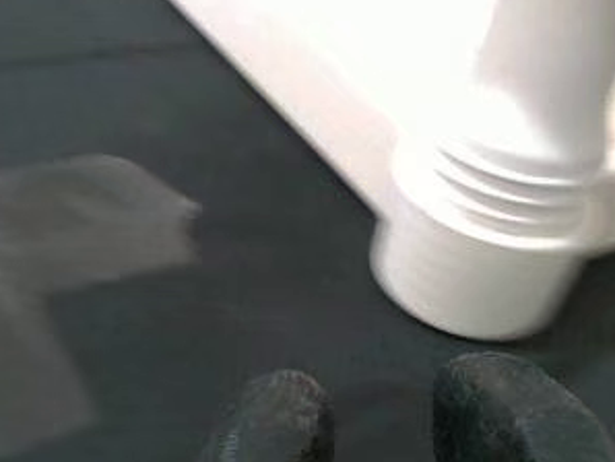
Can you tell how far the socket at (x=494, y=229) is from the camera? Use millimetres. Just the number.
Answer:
198
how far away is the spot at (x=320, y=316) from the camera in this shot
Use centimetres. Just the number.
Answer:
21.9
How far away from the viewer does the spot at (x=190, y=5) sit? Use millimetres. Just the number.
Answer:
331
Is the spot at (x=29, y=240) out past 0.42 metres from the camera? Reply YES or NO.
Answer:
NO
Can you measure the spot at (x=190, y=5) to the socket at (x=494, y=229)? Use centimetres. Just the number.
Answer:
18.1
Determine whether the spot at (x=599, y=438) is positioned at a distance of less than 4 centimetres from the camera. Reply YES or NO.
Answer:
NO
